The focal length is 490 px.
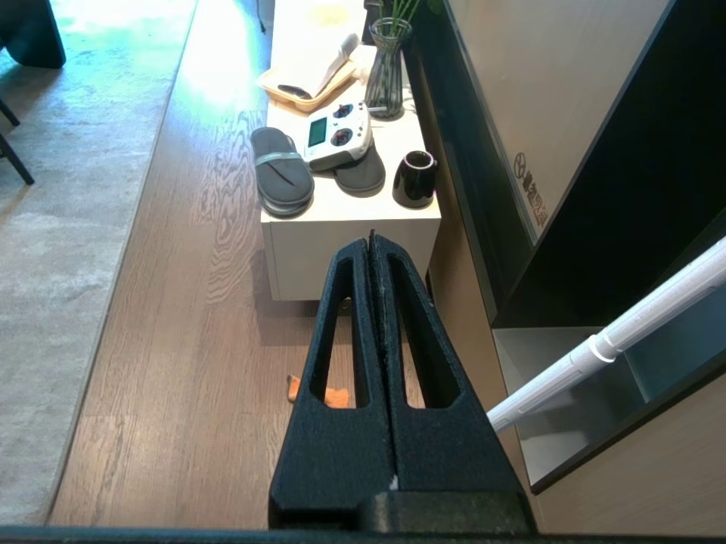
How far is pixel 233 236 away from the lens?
1.478 meters

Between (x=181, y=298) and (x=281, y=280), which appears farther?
(x=181, y=298)

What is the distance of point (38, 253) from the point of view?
1376 millimetres

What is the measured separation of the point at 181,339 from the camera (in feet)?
4.094

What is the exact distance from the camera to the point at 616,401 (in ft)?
2.796

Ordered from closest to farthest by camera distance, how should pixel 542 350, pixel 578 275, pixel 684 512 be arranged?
pixel 684 512, pixel 578 275, pixel 542 350

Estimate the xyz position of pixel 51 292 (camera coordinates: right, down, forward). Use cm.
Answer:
(-89.9, 5.9, 129.7)

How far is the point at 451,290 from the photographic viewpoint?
1.144m

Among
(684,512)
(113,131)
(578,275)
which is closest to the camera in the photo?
(684,512)

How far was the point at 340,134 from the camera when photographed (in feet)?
3.471

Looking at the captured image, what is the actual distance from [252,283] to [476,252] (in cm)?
67.9

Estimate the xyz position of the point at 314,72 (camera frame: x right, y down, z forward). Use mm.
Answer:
(-129, -512, 1214)

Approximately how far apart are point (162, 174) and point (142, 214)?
0.194 metres

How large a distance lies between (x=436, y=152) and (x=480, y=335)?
510 millimetres

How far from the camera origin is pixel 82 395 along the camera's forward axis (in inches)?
44.47

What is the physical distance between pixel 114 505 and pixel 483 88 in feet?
3.802

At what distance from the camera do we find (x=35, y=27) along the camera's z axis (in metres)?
1.792

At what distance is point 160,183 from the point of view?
1.591 metres

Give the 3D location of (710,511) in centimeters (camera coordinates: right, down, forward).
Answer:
(34.4, 23.8, 49.3)

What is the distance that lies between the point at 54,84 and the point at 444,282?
1844 millimetres

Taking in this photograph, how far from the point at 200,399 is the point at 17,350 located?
0.520 m

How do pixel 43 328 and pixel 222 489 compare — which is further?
pixel 43 328

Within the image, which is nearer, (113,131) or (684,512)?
(684,512)
